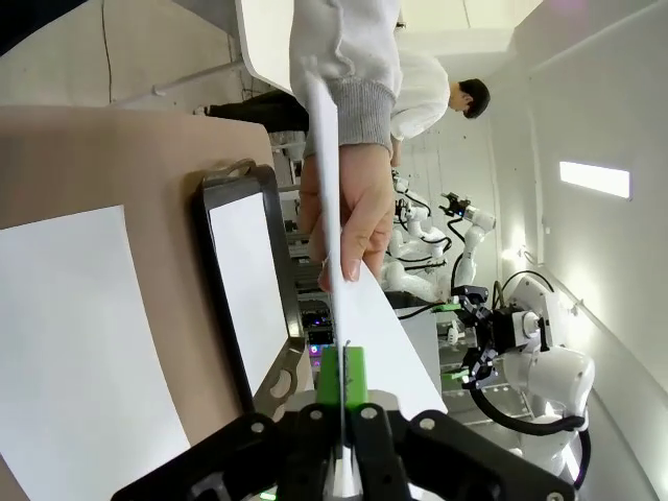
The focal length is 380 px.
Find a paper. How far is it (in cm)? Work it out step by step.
Location: (240, 230)
Opposite edges: (235, 201), (266, 374)
Size in the image = sqrt((266 - 235)^2 + (374 - 201)^2) = 176 px
True size: about 29.6 cm
Depth = focal length * true size / size in the image = 380 * 29.6 / 176 = 63.9 cm
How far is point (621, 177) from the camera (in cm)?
217.9
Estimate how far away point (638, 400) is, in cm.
192.7
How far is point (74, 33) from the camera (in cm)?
109.2
